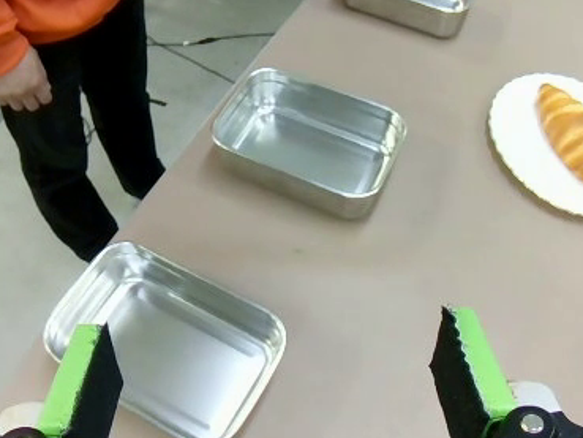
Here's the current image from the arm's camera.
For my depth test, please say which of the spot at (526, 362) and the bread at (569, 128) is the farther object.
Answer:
The bread at (569, 128)
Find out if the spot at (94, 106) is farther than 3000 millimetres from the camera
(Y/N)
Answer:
N
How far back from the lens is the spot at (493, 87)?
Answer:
70.1 centimetres
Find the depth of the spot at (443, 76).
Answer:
70.8 centimetres
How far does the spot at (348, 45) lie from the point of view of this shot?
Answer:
73.3 centimetres
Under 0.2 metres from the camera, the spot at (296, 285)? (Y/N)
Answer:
N
